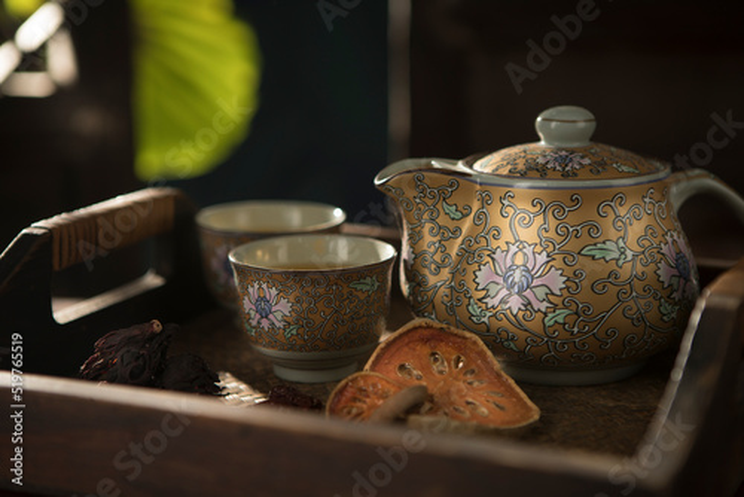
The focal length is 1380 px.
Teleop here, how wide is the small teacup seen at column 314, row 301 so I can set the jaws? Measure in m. It's about 0.062 m across.
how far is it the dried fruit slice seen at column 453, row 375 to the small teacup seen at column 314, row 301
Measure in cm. Somewhere around 6.8 cm.
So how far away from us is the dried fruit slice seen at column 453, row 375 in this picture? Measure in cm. Roughly 54.5 cm.
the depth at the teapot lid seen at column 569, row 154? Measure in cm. It's roughly 57.1 cm from the lens.
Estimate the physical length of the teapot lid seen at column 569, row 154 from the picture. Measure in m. About 0.084 m.
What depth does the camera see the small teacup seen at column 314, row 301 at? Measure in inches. Its depth is about 22.5 in.
